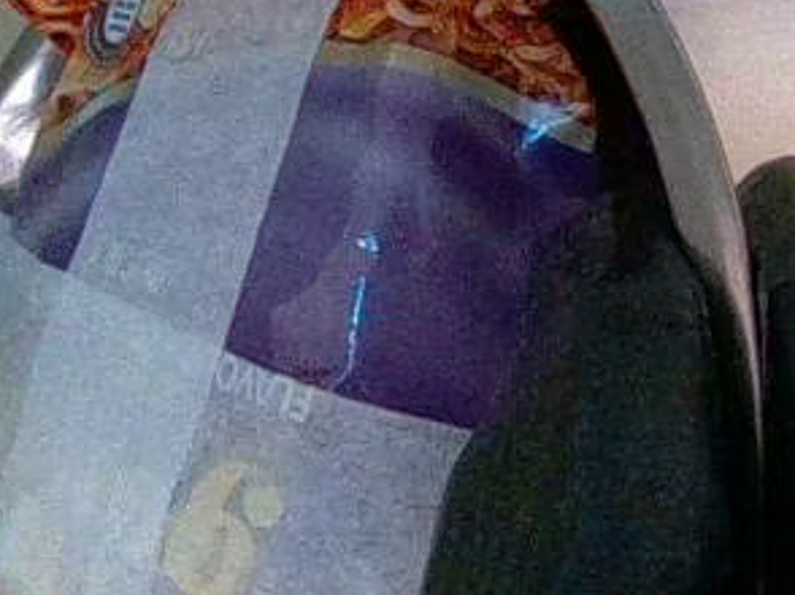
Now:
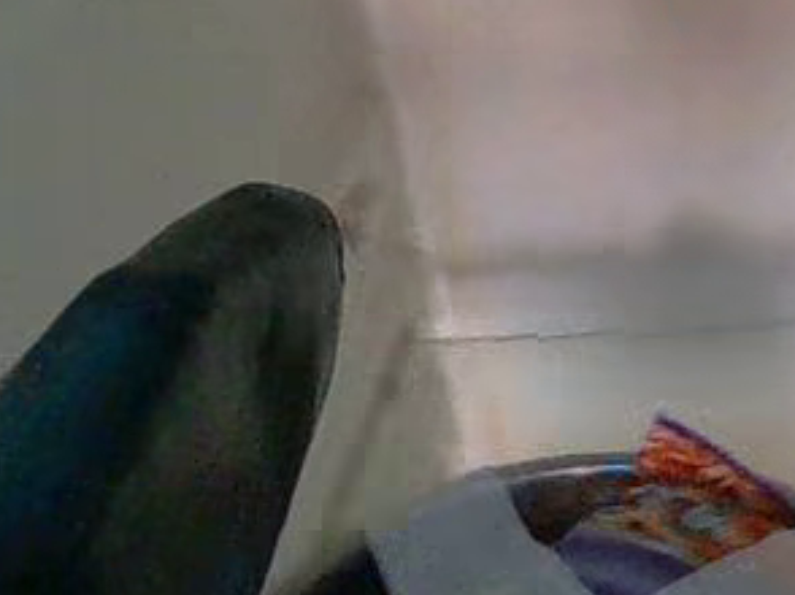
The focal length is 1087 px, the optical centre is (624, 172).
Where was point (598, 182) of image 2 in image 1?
out of view
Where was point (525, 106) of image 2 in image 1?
out of view
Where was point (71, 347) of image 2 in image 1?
on the gripper
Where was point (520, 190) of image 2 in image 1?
out of view
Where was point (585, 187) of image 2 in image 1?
out of view
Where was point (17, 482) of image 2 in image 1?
on the gripper
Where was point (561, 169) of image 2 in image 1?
out of view
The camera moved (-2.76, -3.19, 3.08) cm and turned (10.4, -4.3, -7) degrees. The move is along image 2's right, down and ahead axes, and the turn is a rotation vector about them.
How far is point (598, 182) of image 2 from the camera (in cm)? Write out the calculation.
In image 1: out of view, so can't triangulate
Depth ≈ 36.6 cm
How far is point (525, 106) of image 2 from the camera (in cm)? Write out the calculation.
In image 1: out of view, so can't triangulate
Depth ≈ 36.0 cm
